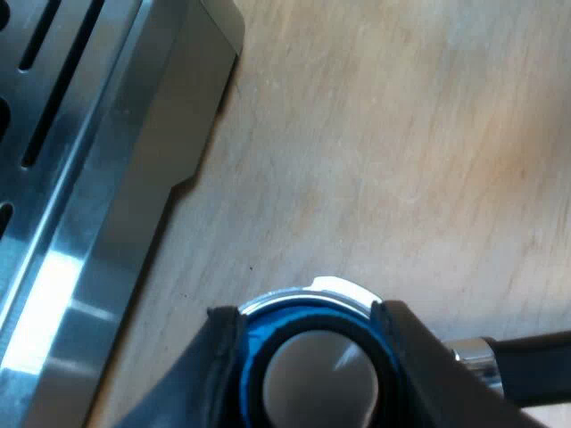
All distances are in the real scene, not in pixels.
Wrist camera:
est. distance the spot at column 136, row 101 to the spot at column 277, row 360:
120 millimeters
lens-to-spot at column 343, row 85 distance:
230 millimeters
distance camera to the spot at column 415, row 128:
221 millimeters
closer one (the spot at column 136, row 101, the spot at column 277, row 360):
the spot at column 277, row 360
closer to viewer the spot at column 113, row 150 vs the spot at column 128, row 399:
the spot at column 113, row 150
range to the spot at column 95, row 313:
171 millimeters
